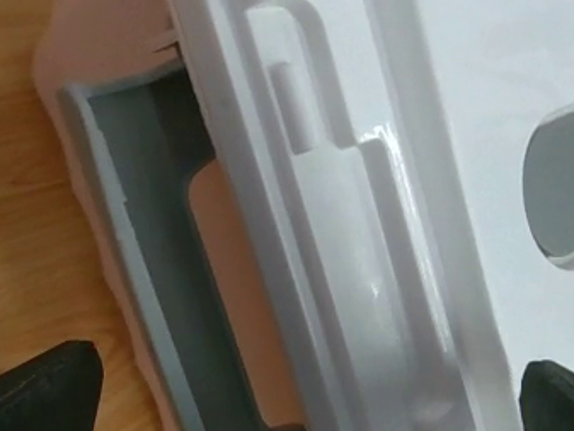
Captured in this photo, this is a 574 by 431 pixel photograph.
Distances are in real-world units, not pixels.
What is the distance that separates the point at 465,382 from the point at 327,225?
45mm

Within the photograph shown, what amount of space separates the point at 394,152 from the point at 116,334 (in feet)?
0.53

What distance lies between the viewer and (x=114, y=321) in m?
0.27

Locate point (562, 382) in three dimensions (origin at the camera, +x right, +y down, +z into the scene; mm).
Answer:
(47, 29, 123)

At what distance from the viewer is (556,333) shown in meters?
0.17

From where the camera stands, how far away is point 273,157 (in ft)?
0.42

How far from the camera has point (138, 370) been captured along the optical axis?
10.62 inches

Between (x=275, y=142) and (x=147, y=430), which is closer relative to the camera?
(x=275, y=142)

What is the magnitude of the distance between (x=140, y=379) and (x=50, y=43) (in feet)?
0.40

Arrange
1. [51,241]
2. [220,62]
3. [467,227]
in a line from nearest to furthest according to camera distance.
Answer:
[220,62] < [467,227] < [51,241]

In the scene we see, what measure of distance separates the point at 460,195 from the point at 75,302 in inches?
6.21

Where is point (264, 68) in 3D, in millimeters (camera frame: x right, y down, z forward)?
(-4, -24, 126)

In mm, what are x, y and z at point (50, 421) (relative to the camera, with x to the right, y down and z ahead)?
(-40, 35, 123)

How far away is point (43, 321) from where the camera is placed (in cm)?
25.0

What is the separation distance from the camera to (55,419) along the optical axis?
126mm

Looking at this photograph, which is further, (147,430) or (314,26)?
(147,430)

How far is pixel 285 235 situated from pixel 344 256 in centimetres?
1.2

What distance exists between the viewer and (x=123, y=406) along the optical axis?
264 mm

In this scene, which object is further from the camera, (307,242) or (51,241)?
(51,241)

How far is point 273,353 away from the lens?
0.14 metres

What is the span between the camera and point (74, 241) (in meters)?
0.26

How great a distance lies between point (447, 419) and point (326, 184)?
5.2 cm

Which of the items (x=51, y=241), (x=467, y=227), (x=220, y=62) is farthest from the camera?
(x=51, y=241)
